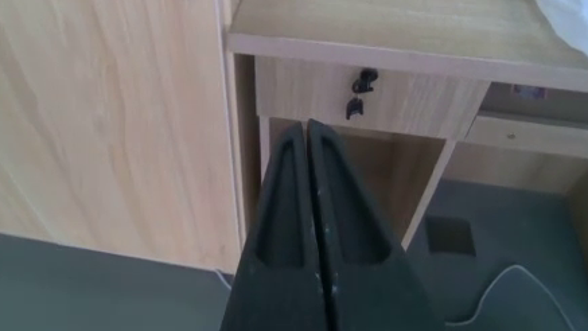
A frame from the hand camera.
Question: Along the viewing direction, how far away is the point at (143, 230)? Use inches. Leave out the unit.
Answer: 35.1

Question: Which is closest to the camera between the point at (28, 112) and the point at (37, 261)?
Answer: point at (28, 112)

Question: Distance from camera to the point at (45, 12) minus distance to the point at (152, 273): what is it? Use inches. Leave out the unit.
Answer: -20.7

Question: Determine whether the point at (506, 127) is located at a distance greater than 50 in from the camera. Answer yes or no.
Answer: No

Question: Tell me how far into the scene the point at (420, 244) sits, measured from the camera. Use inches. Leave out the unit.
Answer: 45.2

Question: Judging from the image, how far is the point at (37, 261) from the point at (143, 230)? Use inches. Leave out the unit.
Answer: 14.8

